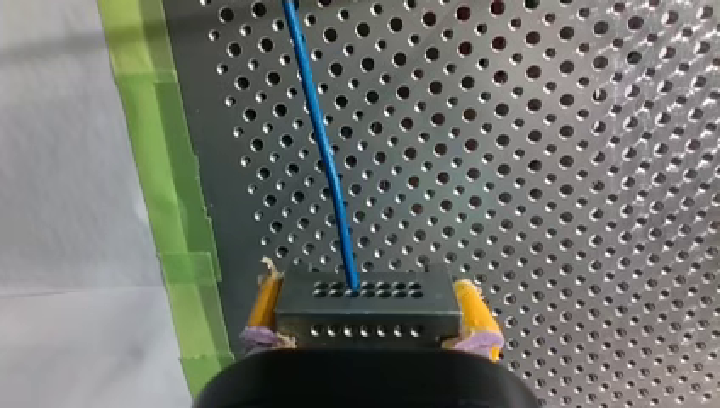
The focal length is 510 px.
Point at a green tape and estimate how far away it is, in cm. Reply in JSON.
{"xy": [133, 17], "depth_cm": 30.0}
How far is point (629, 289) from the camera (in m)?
0.355
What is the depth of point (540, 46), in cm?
29.8
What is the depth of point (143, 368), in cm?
39.8
